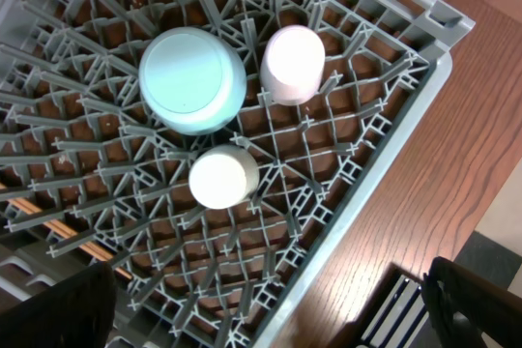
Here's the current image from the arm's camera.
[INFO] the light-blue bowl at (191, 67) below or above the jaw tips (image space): Above.
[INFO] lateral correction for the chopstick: Left.
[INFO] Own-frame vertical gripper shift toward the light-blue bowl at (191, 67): Up.
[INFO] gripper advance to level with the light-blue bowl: 0.261 m.
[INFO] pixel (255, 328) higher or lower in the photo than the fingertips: Lower.
